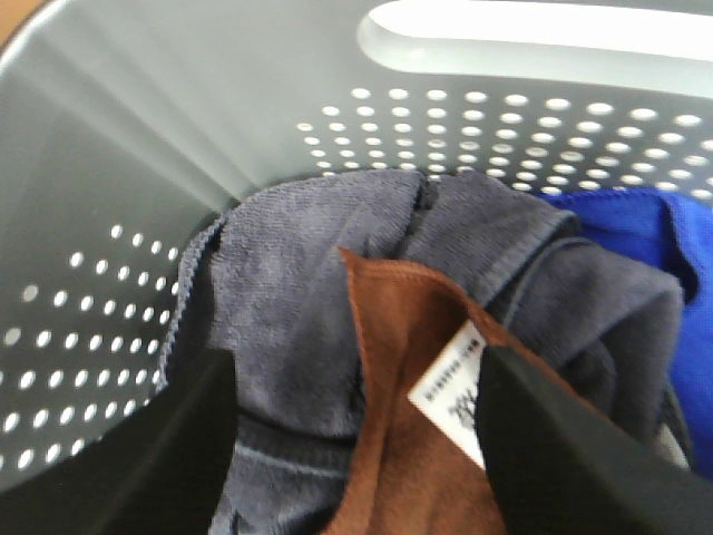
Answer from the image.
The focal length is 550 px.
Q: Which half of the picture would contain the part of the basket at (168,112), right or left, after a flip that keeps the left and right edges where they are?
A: left
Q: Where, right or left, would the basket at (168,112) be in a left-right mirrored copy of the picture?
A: right
